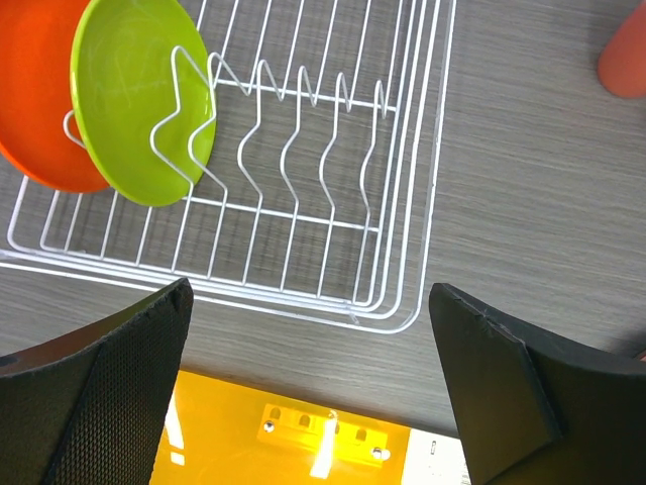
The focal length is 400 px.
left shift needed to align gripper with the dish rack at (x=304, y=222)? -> yep
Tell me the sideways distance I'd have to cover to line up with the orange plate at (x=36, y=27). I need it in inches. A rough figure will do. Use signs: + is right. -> -7
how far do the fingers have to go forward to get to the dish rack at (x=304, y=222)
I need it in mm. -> 157
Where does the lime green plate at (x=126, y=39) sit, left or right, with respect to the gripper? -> left
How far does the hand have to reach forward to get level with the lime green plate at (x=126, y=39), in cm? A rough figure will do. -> 18
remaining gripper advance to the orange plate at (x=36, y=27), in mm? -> 184
